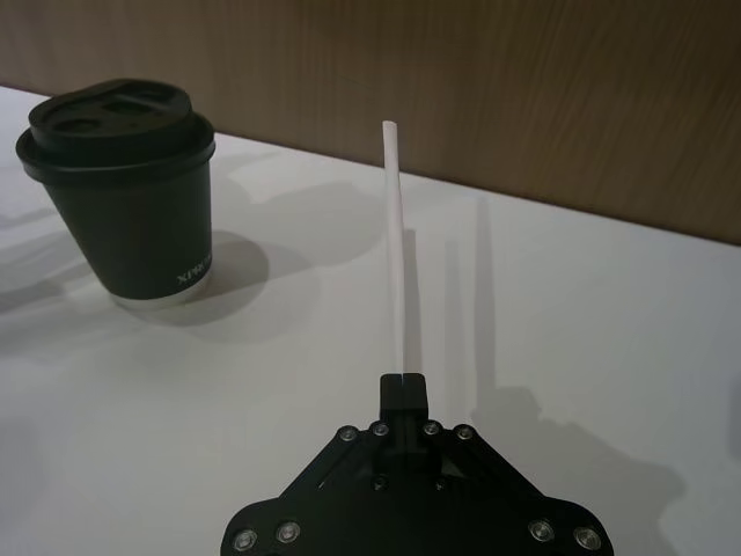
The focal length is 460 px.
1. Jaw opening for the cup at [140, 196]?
About 87 millimeters, judging by the image.
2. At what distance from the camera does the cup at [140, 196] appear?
Roughly 208 millimeters.
